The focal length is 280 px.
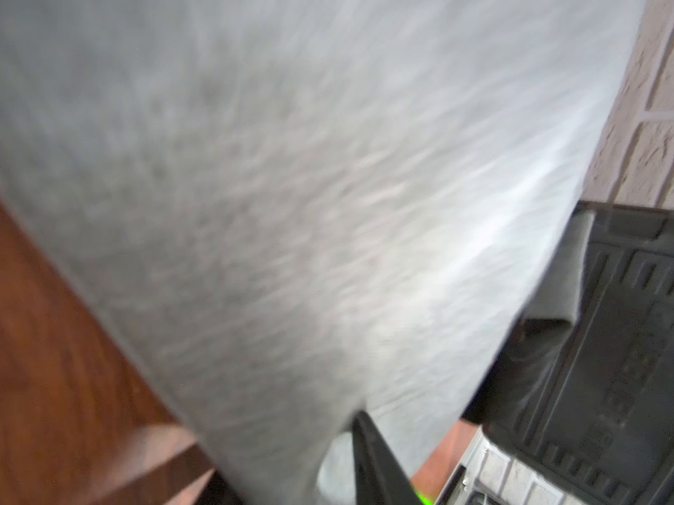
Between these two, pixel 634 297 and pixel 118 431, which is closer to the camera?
pixel 118 431

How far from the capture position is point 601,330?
362mm

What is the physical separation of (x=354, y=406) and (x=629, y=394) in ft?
1.389

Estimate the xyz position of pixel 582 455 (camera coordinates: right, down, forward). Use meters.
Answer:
(0.311, 0.244, 0.391)

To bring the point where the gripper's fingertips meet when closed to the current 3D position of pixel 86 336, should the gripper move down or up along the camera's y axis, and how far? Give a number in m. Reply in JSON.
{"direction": "up", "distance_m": 0.036}

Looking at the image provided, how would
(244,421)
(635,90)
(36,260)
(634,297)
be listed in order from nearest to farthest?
(36,260) → (244,421) → (634,297) → (635,90)

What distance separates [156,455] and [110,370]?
2.9cm

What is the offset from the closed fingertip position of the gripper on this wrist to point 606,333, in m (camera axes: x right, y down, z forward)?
(0.319, 0.036, 0.265)

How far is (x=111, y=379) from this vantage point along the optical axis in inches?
2.24

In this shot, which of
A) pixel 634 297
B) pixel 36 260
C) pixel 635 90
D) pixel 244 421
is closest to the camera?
pixel 36 260

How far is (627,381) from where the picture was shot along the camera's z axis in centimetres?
35.5

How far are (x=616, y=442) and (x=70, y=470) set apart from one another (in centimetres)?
52.9

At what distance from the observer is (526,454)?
43.1cm

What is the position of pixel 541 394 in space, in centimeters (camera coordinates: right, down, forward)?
(27.3, 18.0, 41.0)

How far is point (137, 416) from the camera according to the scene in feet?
0.207

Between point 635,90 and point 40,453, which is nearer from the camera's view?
point 40,453

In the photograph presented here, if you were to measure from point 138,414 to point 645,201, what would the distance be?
62.4 cm

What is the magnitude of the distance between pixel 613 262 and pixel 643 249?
0.99 inches

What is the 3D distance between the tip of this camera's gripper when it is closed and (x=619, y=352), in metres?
0.423

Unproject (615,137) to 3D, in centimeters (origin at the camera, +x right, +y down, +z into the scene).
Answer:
(40.1, -15.6, 45.6)

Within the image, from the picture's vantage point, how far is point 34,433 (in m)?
0.049

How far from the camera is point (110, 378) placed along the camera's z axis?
0.057 meters

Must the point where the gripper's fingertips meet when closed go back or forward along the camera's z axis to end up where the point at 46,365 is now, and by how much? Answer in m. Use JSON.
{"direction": "back", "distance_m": 0.046}

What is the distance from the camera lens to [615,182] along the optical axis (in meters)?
0.465

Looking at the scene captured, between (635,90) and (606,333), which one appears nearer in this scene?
(606,333)

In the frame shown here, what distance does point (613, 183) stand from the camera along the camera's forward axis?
46.6cm
